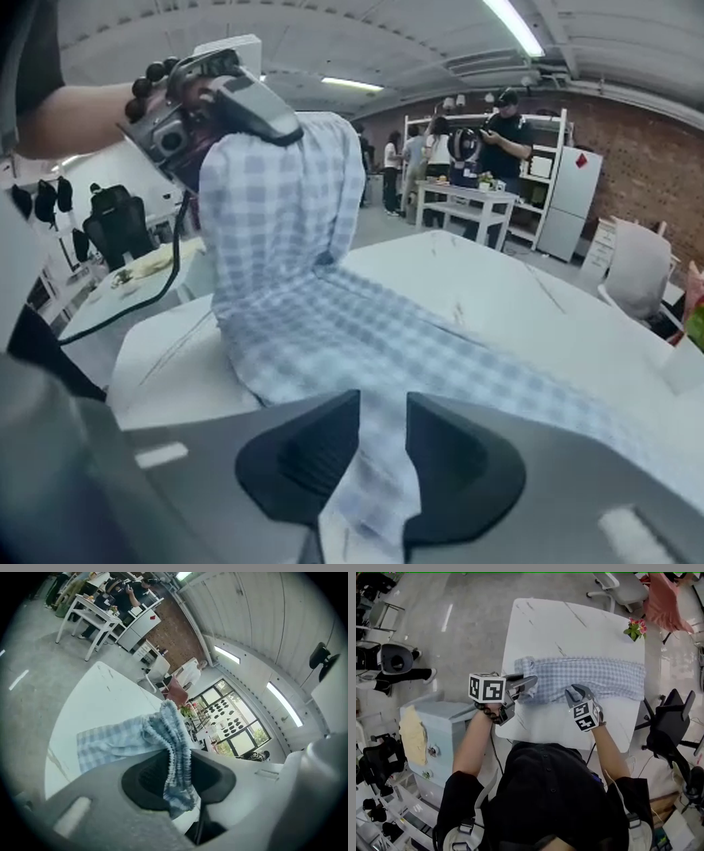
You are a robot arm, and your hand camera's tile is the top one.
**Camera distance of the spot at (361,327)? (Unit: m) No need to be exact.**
0.21

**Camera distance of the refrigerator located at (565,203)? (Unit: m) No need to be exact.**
1.67

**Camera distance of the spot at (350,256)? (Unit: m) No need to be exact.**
0.39

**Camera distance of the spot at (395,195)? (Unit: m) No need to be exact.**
3.74

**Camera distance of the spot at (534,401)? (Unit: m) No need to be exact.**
0.11

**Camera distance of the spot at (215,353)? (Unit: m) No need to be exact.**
0.21

